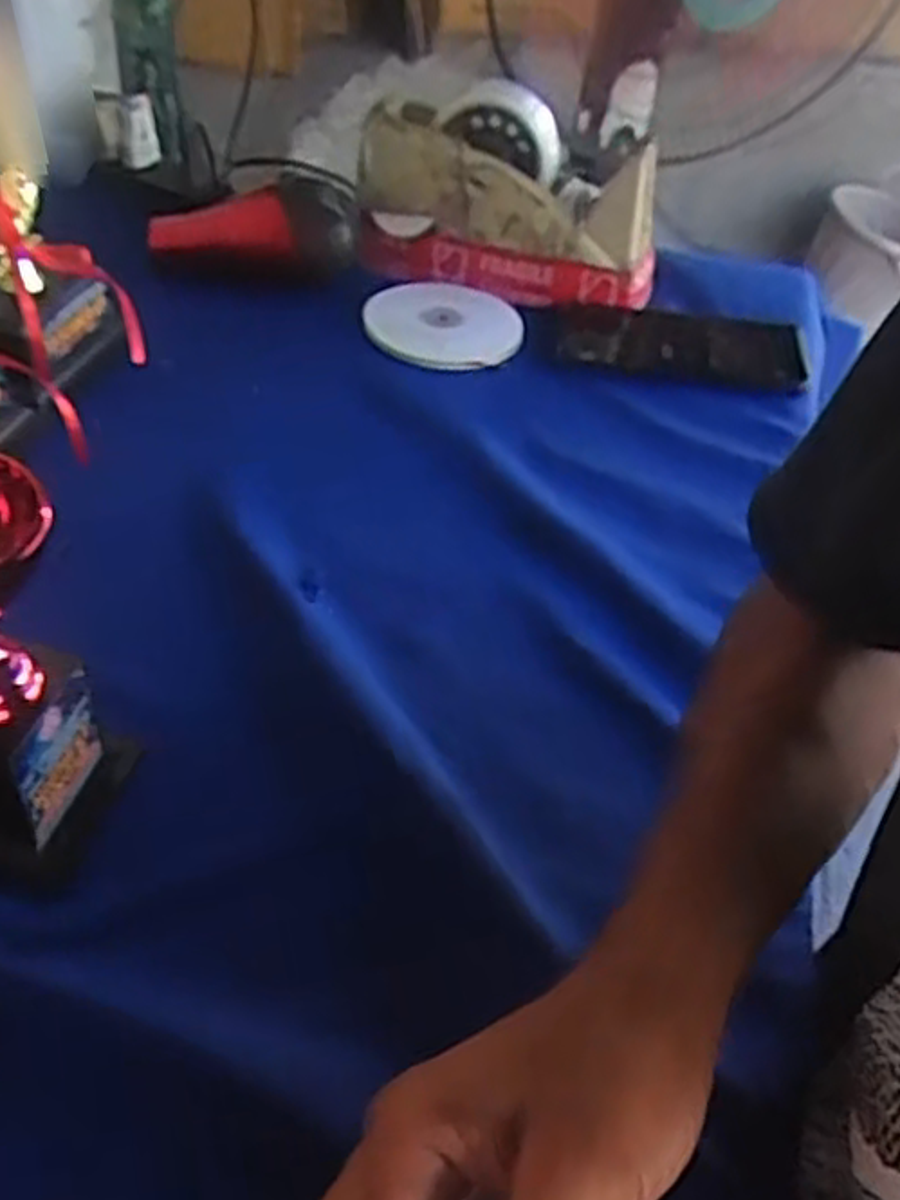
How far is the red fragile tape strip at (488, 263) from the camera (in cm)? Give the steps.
Edges: (358, 246), (653, 288)
Physical size ≈ 21.5 cm
Size in pixels = √((653 − 358)² + (288 − 246)²) = 298 px
Focal length ≈ 1090 px
Distance from the camera = focal length × physical size ÷ size in pixels = 1090 × 21.5 ÷ 298 = 78.6 cm
